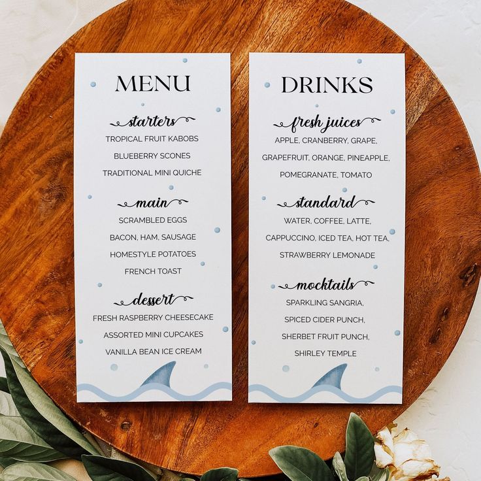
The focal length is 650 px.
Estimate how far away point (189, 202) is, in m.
0.436
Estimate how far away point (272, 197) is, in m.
0.436
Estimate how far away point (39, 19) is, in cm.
47.3
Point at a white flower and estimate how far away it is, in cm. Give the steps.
Position in the image: (404, 456)
Edge pixels: (377, 437), (438, 475)
Size in the image = √((438 − 377)² + (475 − 437)²) = 72 px
Actual size ≈ 4.6 cm
Depth = focal length × actual size ÷ size in the image = 650 × 4.6 ÷ 72 = 41.5 cm
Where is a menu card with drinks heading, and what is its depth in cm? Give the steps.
Position in the image: (327, 228)
Edge pixels: (327, 55), (327, 400)
Size in the image = 400 − 55 = 345 px
Actual size ≈ 23.0 cm
Depth = focal length × actual size ÷ size in the image = 650 × 23.0 ÷ 345 = 43.3 cm
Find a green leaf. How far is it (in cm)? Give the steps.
Position in the image: (114, 469)
Edge pixels: (83, 464), (154, 478)
Size in the image = √((154 − 83)² + (478 − 464)²) = 72 px
Actual size ≈ 4.7 cm
Depth = focal length × actual size ÷ size in the image = 650 × 4.7 ÷ 72 = 42.4 cm
